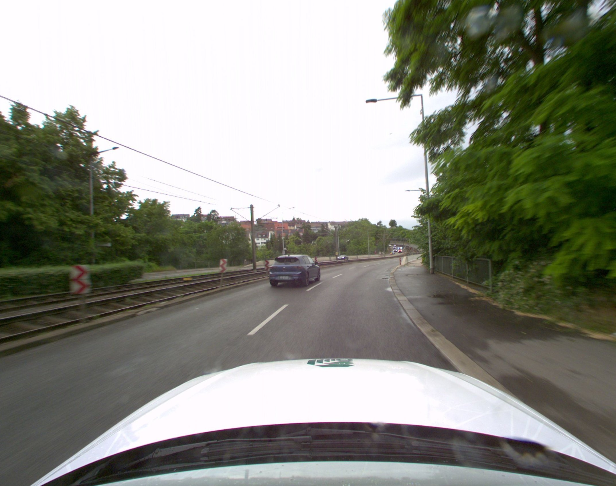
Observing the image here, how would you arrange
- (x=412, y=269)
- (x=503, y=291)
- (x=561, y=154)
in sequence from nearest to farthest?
1. (x=561, y=154)
2. (x=503, y=291)
3. (x=412, y=269)

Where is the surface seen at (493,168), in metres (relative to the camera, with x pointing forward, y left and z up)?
(5.43, -3.77, 1.48)

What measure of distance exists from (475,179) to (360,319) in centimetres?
505

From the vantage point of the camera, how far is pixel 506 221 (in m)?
6.71

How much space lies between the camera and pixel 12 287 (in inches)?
486

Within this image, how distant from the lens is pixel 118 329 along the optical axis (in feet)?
19.2

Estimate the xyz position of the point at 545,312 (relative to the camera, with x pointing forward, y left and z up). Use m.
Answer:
(5.34, -4.91, -1.40)

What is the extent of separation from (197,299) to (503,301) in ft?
29.2

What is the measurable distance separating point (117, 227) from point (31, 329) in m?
25.7

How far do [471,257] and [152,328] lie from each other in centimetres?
994

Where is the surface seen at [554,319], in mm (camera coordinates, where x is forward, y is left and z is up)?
(4868, -4659, -1432)

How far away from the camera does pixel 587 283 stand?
15.7 ft

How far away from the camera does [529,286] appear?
585cm

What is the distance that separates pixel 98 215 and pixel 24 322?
22740 mm

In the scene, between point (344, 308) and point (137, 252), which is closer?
point (344, 308)

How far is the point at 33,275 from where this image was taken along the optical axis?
12.9 meters

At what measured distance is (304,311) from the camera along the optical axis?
23.7 ft

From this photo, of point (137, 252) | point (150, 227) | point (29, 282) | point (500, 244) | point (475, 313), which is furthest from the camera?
point (150, 227)

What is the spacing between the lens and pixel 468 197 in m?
5.27

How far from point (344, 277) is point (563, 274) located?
1177cm

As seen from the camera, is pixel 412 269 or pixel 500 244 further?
pixel 412 269

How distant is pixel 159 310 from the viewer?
25.4 ft
